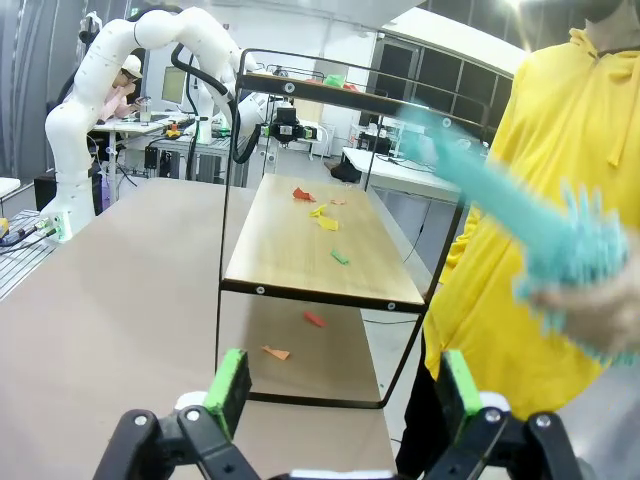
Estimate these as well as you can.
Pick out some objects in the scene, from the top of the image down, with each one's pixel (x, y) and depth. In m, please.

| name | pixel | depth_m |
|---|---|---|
| black metal shelf rack | [261, 83] | 0.254 |
| white desk | [113, 126] | 2.215 |
| white desk | [384, 174] | 1.790 |
| orange paper scrap | [327, 223] | 0.498 |
| orange paper scrap | [312, 318] | 0.565 |

